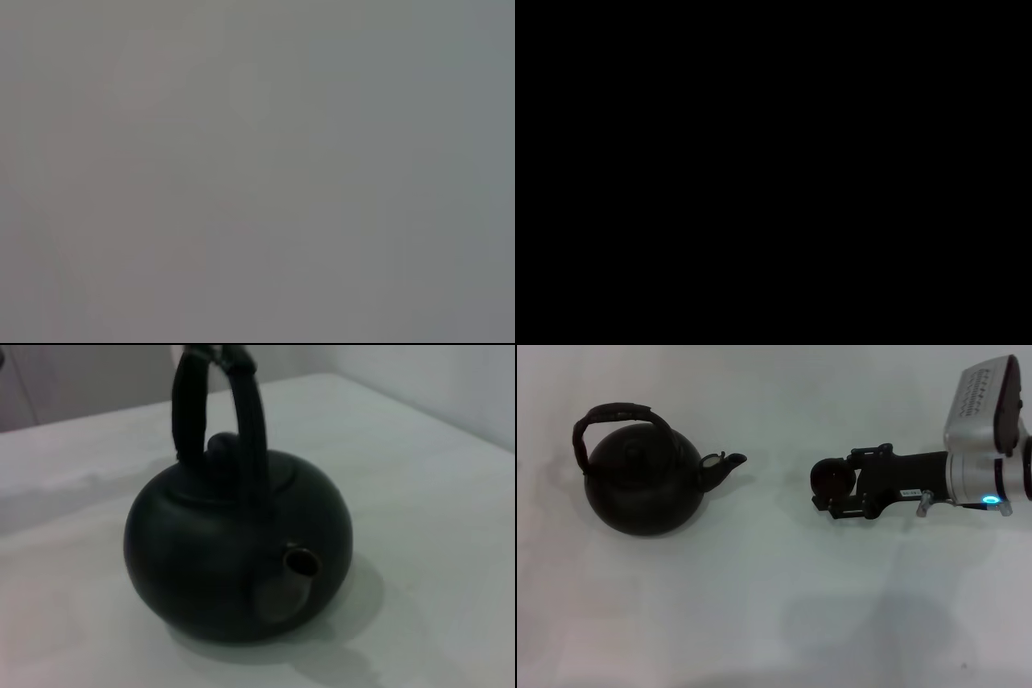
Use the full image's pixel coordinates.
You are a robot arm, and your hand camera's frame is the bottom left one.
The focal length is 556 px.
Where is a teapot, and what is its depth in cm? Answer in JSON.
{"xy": [212, 574], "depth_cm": 27.2}
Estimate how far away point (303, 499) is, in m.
0.291
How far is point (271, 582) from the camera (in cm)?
25.6
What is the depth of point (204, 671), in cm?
30.3
